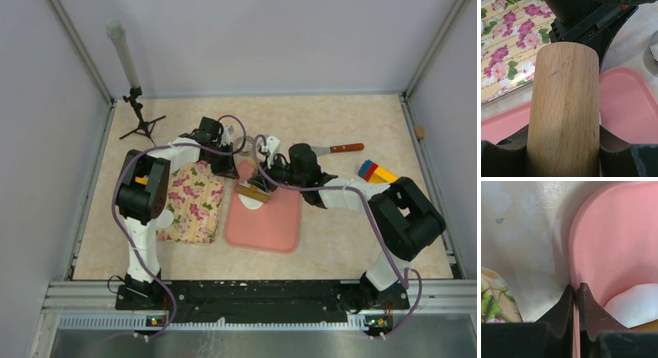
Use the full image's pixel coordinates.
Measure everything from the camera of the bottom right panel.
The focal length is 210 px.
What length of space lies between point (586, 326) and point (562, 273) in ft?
0.226

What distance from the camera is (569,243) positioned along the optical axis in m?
0.132

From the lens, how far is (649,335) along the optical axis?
0.033 metres

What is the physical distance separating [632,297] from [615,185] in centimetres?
9.0

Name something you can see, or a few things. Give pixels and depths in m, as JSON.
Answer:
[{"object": "dough", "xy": [641, 304], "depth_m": 0.168}]

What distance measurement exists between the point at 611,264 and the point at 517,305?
2.90 inches

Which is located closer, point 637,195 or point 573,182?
point 573,182

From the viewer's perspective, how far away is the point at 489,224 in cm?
10.6

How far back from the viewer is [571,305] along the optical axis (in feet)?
0.335

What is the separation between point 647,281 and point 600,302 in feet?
0.174

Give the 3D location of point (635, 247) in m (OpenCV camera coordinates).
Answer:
(0.052, -0.017, 0.162)

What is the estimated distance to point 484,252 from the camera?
0.366 feet

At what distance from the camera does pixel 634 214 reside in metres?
0.145

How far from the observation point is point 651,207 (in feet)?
0.493

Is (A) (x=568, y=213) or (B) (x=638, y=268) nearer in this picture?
(A) (x=568, y=213)

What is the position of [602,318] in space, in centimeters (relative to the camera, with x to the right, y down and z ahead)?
(1.3, 2.0, 8.5)

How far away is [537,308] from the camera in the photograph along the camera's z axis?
0.147 metres

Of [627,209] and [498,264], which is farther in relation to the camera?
[627,209]
